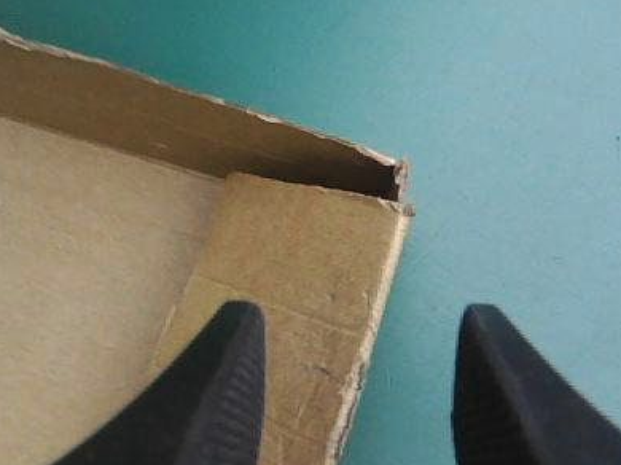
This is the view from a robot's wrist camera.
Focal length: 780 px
The box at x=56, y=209 sits 27.8 cm from the gripper's fingertips.
